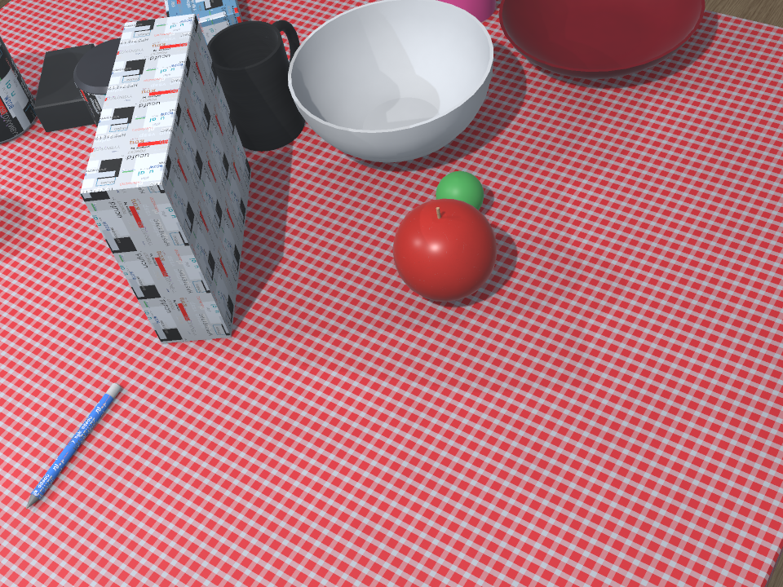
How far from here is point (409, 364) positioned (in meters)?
0.79

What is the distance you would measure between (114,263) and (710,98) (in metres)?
0.54

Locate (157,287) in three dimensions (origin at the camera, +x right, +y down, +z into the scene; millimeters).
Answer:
(-175, -5, 784)

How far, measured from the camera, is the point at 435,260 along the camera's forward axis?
2.527ft

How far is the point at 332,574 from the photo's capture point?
0.69 m

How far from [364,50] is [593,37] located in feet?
0.71

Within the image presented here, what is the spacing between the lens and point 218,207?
83.3 centimetres

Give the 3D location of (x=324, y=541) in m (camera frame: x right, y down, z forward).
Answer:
(-0.046, 0.168, 0.709)

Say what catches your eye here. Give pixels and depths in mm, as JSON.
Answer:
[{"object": "box", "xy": [170, 179], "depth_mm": 720}, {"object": "block", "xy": [61, 91], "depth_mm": 1017}]

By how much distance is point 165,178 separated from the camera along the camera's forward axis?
71.0cm

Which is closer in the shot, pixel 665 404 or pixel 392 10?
pixel 665 404

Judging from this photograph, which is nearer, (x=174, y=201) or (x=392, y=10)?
(x=174, y=201)

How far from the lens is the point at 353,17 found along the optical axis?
959 mm

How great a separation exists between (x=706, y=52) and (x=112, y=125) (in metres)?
0.54

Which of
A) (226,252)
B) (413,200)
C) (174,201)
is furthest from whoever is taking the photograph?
(413,200)

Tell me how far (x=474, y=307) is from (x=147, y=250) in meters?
0.25

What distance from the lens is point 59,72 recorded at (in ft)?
3.40

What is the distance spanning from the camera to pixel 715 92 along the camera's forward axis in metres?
0.93
